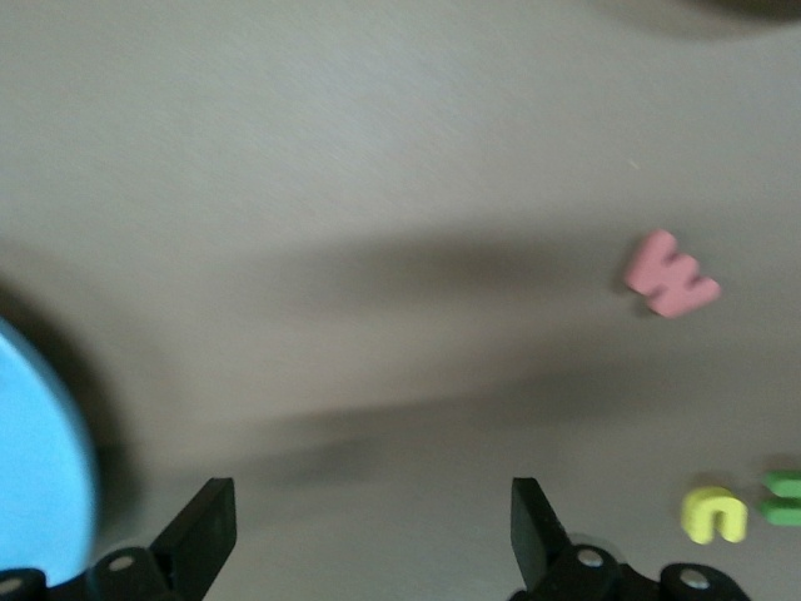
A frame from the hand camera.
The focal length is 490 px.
> what sideways move puts the gripper in line with the blue plate located at x=48, y=476? Give it in millimeters.
148 millimeters left
> From the tips of the fingers, how far forward along the approach axis is the blue plate located at x=48, y=476? Give it in millimeters.
48 millimeters
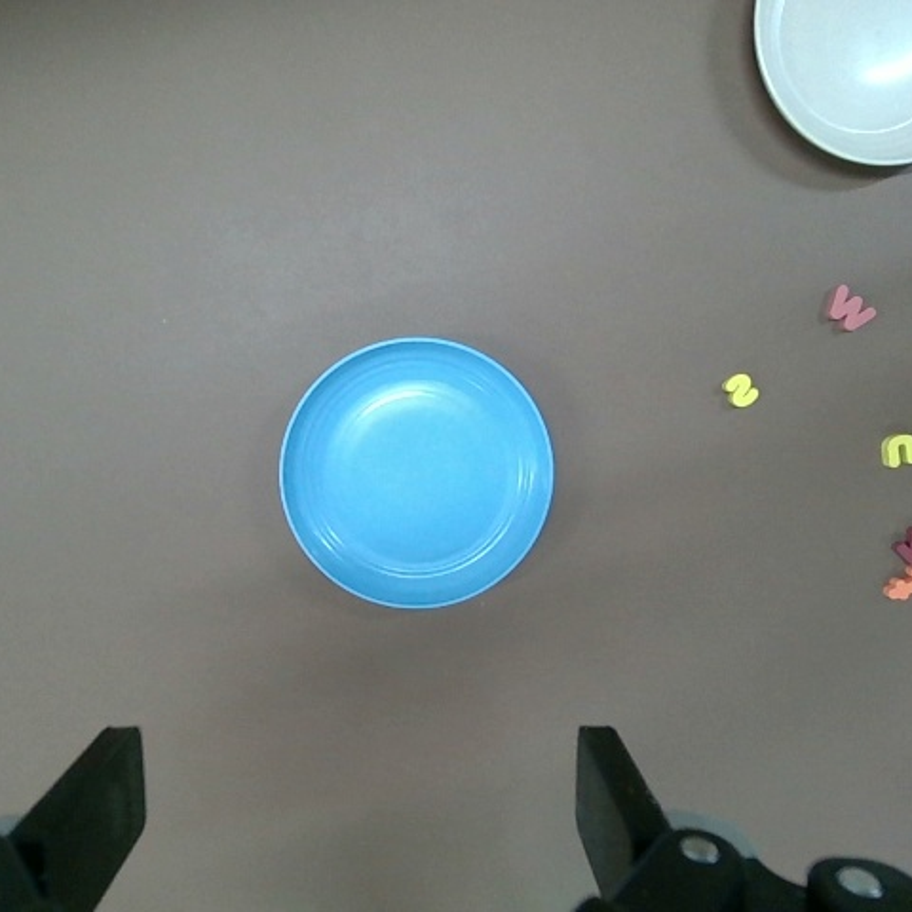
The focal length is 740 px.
> what sideways move puts the gripper in line with the blue plate located at x=417, y=464? Give it in millimeters.
16 millimeters right
> From the tips of the fingers, how far forward along the approach axis is the blue plate located at x=417, y=464? Give it in millimeters.
388 millimeters
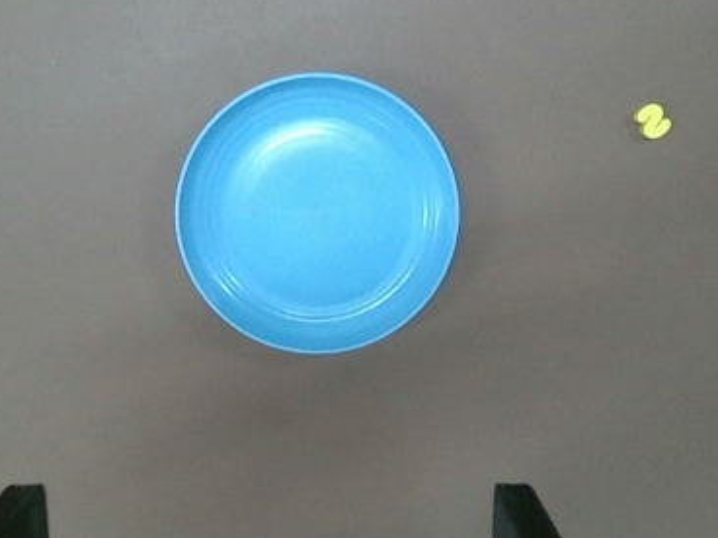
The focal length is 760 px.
> what sideways move puts the gripper in line with the blue plate located at x=317, y=197? Give it in millimeters.
7 millimeters right
> From the tips of the fingers, how far forward along the approach axis is the blue plate located at x=317, y=197? Give it in millimeters.
384 millimeters
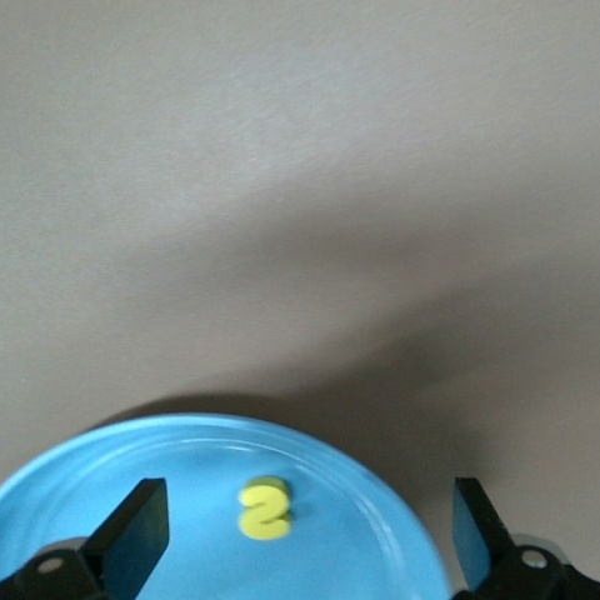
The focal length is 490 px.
> what sideways move puts the gripper in line with the blue plate located at x=354, y=543? Give it in millimeters.
15 millimeters right
> From the tips of the fingers, how far forward along the approach axis is the blue plate located at x=354, y=543? Give it in millimeters.
36 millimeters
